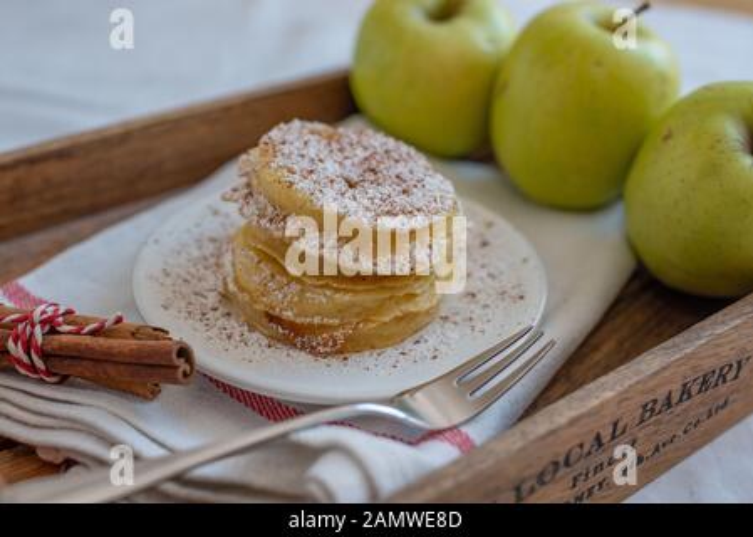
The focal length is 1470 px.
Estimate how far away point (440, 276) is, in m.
0.580
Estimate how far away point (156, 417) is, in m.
0.528
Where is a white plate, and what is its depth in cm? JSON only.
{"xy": [304, 375], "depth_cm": 53.6}
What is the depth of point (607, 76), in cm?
64.2
